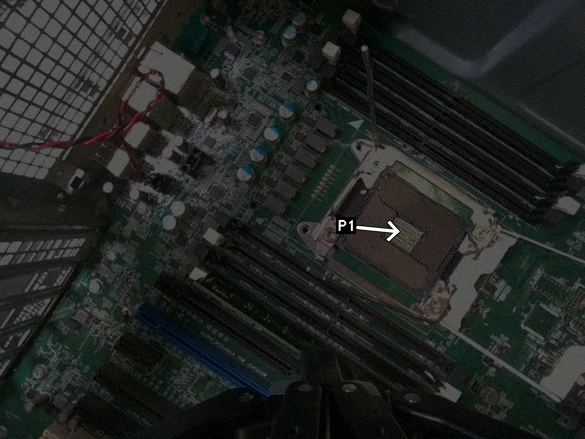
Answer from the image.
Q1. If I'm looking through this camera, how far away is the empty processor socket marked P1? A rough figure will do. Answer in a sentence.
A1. That's 203 millimetres.

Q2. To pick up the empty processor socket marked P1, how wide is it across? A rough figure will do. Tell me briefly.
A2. About 58 millimetres across.

